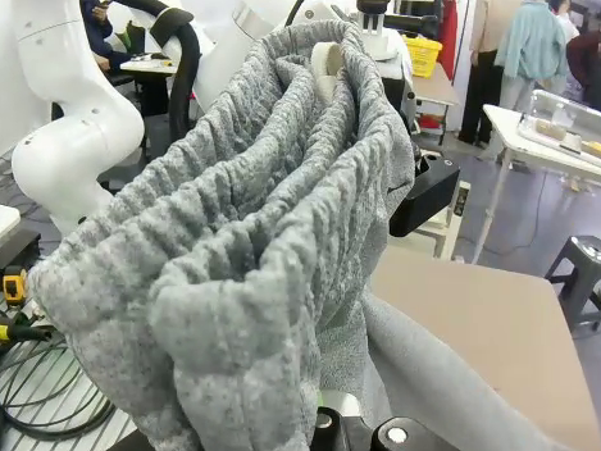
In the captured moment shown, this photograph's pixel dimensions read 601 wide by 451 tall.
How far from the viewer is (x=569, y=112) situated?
1.638 meters

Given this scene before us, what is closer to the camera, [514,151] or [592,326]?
[514,151]

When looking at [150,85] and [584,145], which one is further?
[150,85]

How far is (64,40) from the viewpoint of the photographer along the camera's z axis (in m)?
0.597

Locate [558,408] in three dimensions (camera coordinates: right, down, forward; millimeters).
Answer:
(371, 259, 557)

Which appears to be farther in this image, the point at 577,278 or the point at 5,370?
the point at 577,278

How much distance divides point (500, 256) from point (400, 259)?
2032 mm

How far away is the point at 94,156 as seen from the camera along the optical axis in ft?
2.109

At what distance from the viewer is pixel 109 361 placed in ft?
0.219

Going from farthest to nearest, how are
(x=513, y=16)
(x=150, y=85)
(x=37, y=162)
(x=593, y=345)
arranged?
(x=513, y=16), (x=150, y=85), (x=593, y=345), (x=37, y=162)

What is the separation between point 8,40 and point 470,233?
11.164 feet

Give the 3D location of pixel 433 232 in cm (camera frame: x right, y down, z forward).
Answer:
(60.3, 3.1, 203.5)

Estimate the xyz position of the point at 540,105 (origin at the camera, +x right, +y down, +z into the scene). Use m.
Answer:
(0.977, -0.489, 1.672)

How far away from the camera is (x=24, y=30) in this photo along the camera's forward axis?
573 mm

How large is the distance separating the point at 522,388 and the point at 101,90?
2.550 ft

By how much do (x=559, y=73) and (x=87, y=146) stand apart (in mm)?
4084

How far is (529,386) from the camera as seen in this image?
0.593 metres

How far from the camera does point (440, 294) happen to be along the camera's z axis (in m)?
0.775

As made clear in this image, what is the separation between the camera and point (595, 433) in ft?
1.684

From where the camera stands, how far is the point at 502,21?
11.651 ft

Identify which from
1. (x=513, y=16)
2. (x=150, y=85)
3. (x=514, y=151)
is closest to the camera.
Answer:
(x=514, y=151)

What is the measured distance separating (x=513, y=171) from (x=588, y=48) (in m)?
1.325

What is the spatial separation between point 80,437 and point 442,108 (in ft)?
14.370
